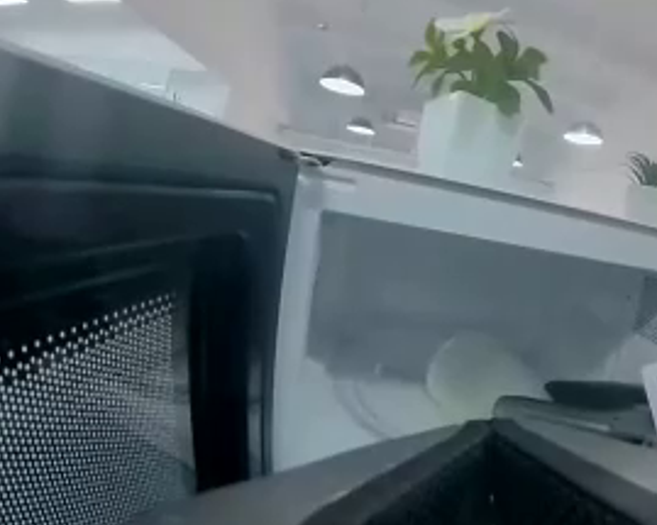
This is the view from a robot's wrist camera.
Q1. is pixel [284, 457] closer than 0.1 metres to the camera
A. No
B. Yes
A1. A. No

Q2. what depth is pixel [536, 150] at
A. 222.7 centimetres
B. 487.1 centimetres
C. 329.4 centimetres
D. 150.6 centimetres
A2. B. 487.1 centimetres

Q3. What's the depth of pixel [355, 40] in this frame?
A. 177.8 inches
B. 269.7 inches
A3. A. 177.8 inches

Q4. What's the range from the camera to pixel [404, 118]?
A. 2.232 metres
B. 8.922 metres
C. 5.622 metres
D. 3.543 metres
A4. C. 5.622 metres

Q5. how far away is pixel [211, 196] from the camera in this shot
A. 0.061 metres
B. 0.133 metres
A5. B. 0.133 metres

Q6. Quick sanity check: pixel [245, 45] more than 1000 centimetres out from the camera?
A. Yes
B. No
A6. B. No

